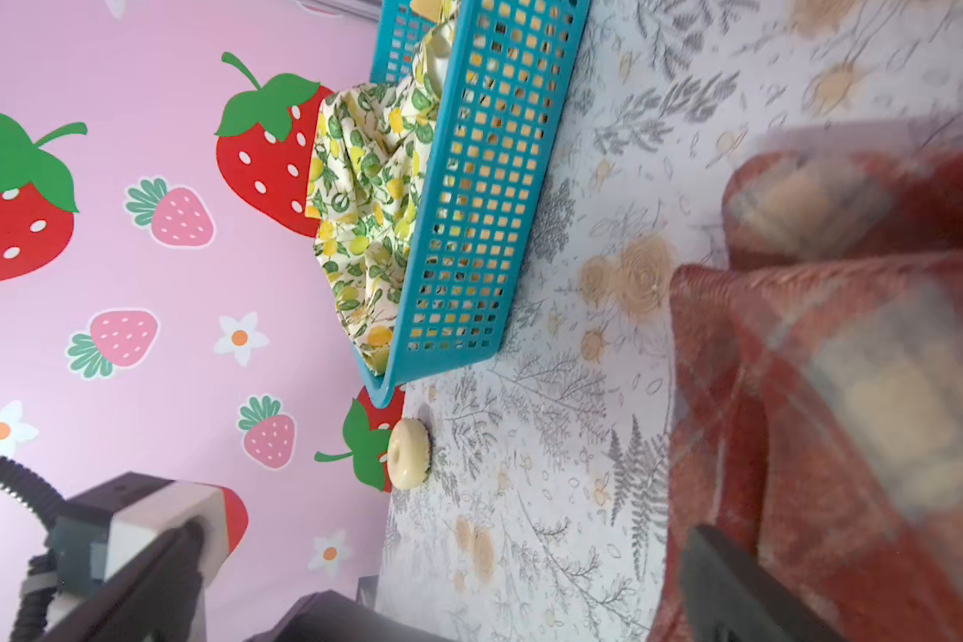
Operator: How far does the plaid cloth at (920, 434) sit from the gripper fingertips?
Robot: 13.2 cm
